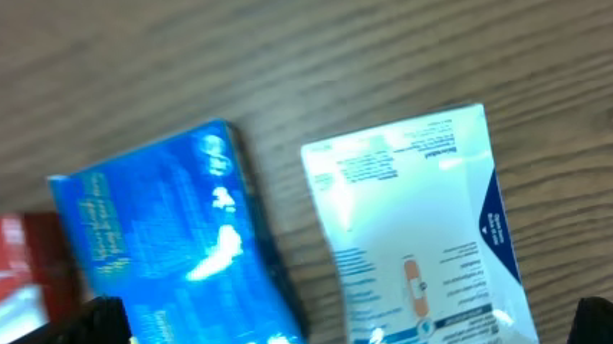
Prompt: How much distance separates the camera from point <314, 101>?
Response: roughly 23.9 centimetres

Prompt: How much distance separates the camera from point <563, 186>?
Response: roughly 22.8 centimetres

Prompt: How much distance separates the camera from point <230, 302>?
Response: roughly 21.0 centimetres

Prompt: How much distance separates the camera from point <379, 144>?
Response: roughly 22.5 centimetres

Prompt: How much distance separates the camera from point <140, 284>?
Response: roughly 21.4 centimetres

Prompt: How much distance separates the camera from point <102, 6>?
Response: roughly 24.9 centimetres

